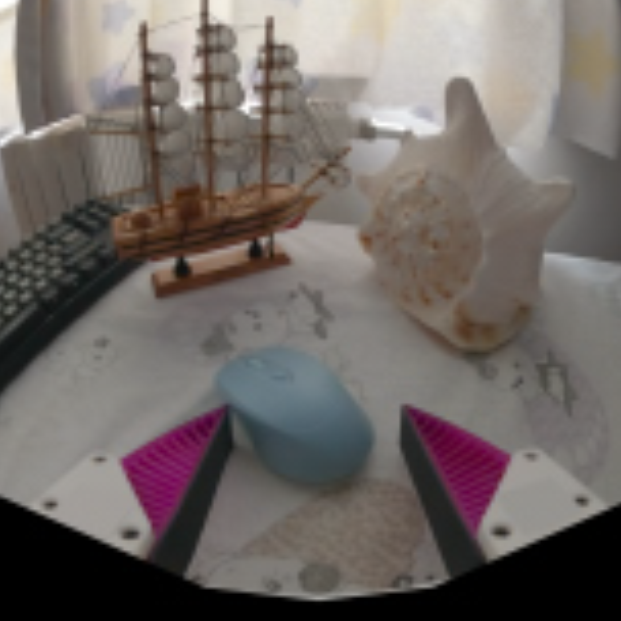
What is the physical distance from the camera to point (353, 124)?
0.482 meters

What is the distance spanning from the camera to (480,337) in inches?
9.94

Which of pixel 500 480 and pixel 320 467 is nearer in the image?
pixel 500 480

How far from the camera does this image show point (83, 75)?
42.2cm

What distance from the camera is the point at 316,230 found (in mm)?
392

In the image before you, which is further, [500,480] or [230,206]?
[230,206]

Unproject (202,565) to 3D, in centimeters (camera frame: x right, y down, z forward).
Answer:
(-5.5, 13.1, 13.8)

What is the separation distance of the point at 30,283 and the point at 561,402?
44.1cm

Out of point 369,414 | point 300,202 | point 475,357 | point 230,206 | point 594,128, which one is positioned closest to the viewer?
point 369,414

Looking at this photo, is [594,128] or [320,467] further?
[594,128]

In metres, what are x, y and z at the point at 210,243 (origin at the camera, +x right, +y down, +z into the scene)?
(-0.080, -0.053, 0.275)

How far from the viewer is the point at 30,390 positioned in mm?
200

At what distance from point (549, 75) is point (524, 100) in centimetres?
5.8

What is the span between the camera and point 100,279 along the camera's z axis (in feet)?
0.906

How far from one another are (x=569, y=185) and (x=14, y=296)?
0.435 meters

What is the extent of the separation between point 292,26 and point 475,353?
0.493 metres

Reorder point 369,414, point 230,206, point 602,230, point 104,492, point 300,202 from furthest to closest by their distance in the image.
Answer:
point 602,230
point 300,202
point 230,206
point 369,414
point 104,492

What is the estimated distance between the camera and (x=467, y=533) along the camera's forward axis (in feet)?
0.228

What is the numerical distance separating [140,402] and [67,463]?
7.1 centimetres

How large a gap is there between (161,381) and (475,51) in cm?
53.0

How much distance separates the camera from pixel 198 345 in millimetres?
257

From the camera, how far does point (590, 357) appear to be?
0.805ft

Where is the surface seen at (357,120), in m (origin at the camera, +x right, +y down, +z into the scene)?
(0.071, -0.285, 0.483)
